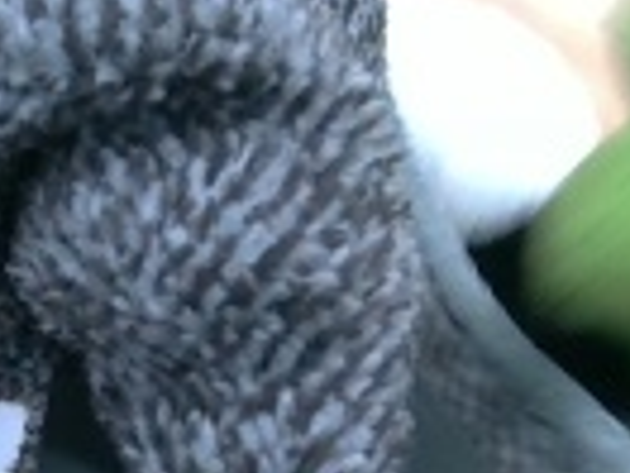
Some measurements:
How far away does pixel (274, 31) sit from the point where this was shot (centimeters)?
8.0 centimeters

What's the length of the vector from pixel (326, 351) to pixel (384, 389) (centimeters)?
0.6 centimeters

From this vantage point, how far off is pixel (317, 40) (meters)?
0.083 meters

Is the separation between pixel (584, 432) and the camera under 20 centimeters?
yes

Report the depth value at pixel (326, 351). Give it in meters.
0.079 meters

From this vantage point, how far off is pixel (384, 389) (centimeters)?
8.1 centimeters

